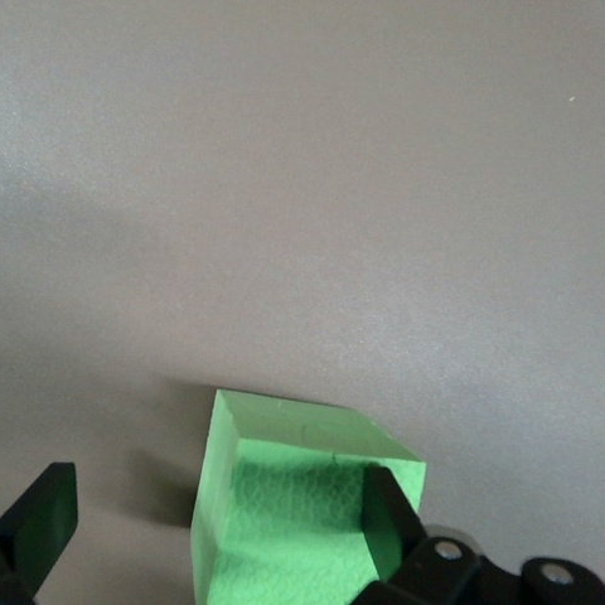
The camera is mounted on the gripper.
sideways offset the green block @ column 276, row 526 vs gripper Right 0.018 m
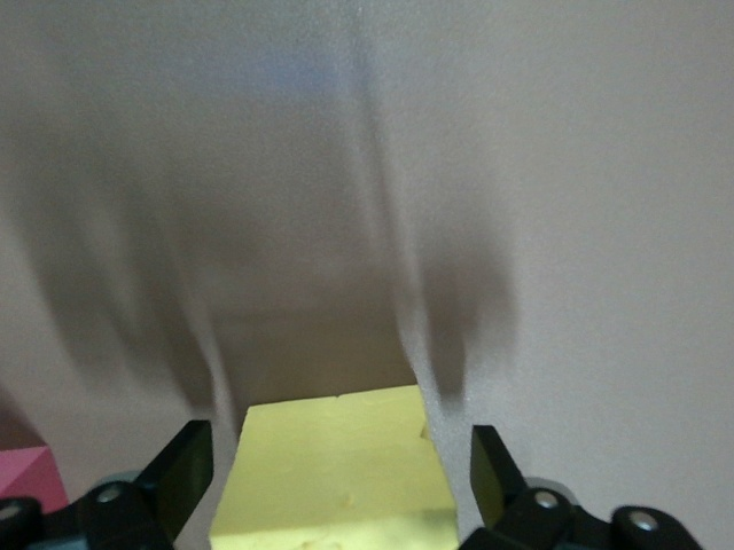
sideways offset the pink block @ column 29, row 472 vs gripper Left 0.108 m
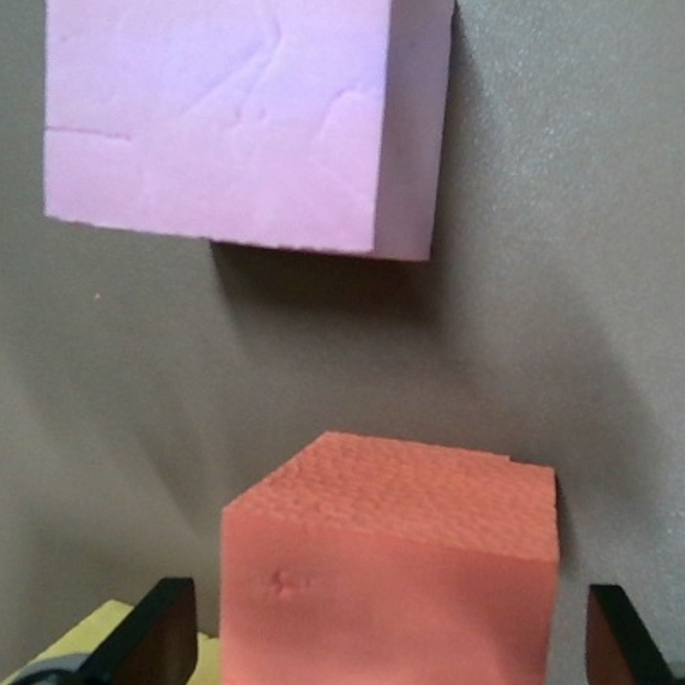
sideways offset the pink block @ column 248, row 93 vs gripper Left 0.019 m
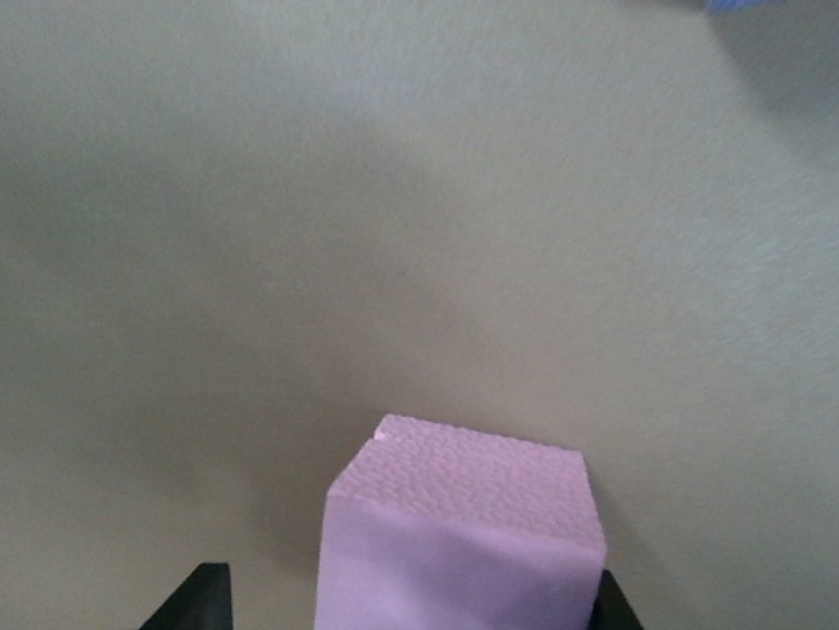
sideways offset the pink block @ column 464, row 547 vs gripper Right 0.015 m
